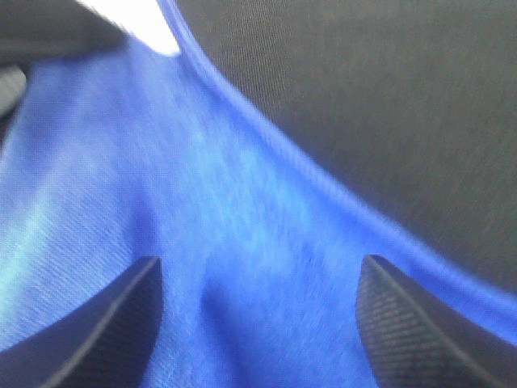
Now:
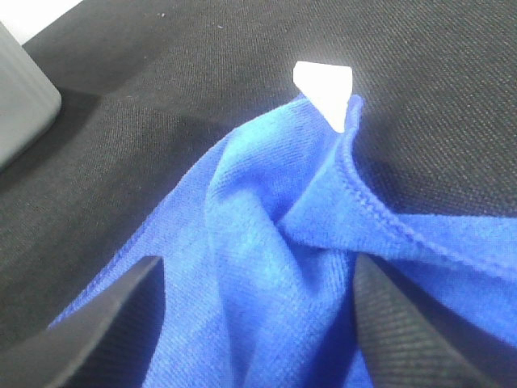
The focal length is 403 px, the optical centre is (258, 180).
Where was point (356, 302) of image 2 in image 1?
on the gripper
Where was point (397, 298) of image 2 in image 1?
on the gripper
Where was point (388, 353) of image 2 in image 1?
on the gripper
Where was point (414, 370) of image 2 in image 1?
on the gripper
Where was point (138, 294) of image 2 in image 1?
on the gripper
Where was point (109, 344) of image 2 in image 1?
on the gripper
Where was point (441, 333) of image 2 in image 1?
on the gripper
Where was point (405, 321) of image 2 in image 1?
on the gripper
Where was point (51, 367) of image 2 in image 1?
on the gripper
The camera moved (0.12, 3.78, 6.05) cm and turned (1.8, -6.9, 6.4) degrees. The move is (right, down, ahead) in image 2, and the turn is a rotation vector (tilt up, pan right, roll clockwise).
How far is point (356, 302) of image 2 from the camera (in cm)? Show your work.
Match in image 1: it moves with the camera, so can't triangulate
Estimated depth ≈ 11.8 cm
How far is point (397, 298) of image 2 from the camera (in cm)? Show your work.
Match in image 1: it moves with the camera, so can't triangulate
Estimated depth ≈ 9.2 cm
